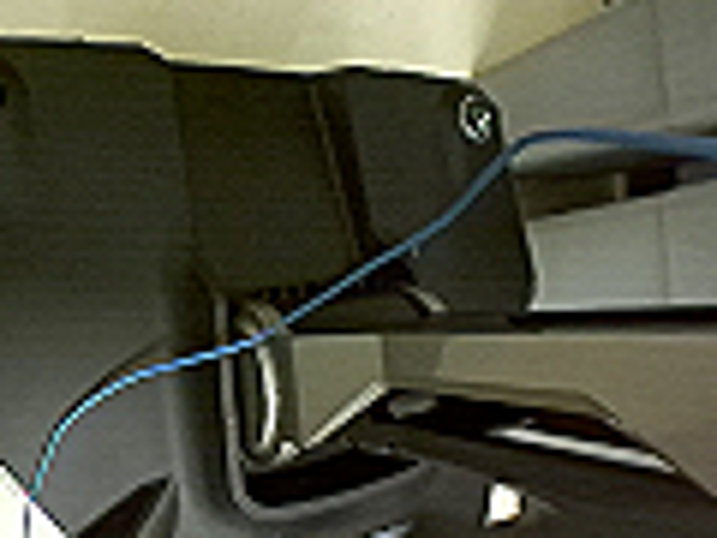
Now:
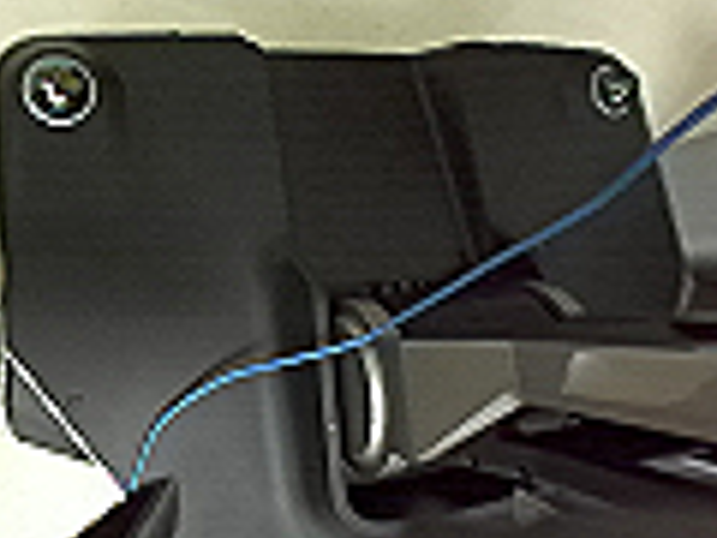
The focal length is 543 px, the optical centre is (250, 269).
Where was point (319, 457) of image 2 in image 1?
[218, 449]
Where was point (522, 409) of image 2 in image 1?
[393, 391]
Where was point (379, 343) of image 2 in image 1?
[271, 342]
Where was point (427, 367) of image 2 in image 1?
[313, 360]
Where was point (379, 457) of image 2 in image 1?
[272, 446]
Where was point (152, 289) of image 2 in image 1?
[56, 293]
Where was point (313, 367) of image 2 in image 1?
[212, 366]
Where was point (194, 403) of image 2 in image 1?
[99, 403]
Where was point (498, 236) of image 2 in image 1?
[380, 241]
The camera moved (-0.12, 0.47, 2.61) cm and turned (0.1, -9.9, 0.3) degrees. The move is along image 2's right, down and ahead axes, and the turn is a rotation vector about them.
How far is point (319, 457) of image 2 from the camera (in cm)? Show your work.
Same point in image 1: (218, 449)
Lens distortion: small
Corrected for the turn = (218, 449) rotated by (-0.1, 9.9, -0.3) degrees = (313, 451)
Disparity in x = 313 - 319 = -6 px, too small to triangulate
Estimated depth ≈ 37.9 cm
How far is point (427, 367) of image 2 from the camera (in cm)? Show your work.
Same point in image 1: (313, 360)
Lens distortion: small
Corrected for the turn = (313, 360) rotated by (-0.1, 9.9, -0.3) degrees = (412, 364)
Disparity in x = 412 - 427 = -15 px
Pixels from centre = 412 - 250 = 162 px
Depth = (focal length × move right - pixels from centre × move ahead) / disparity = (543 × (-0.12) - 162 × 2.61) / (-15) = (-65.16 - 422.82) / (-15) = -487.98 / (-15) = 32.5 cm
